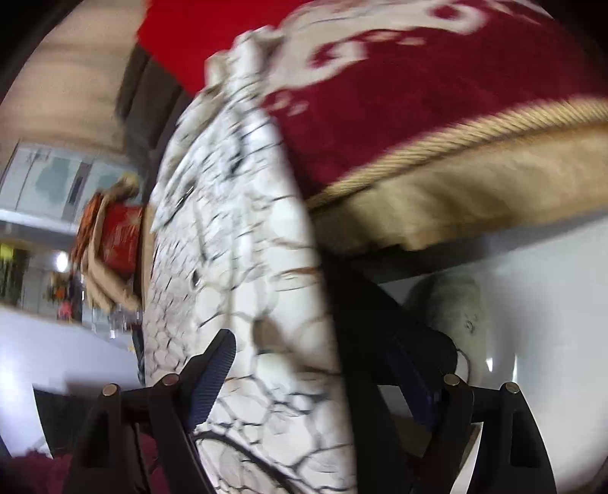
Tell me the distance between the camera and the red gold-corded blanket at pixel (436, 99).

9.3 centimetres

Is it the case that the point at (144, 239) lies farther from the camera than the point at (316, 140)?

yes

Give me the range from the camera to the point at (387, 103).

11.1 centimetres

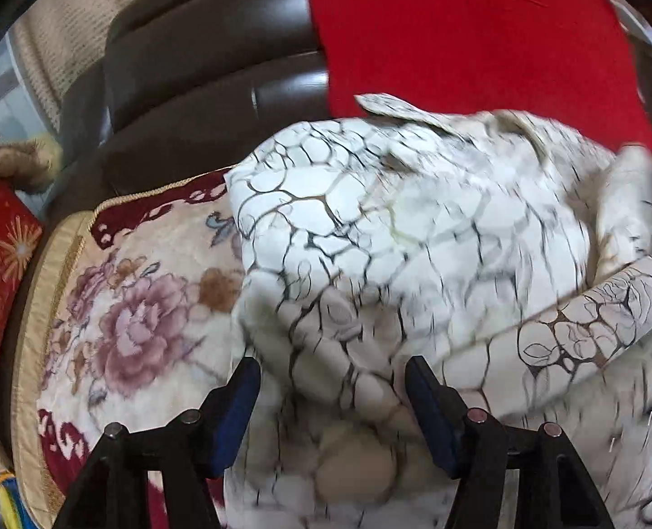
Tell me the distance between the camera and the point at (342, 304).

14.2 centimetres

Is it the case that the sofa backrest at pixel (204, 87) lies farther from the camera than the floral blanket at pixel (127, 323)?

yes

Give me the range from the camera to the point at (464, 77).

32.6 centimetres

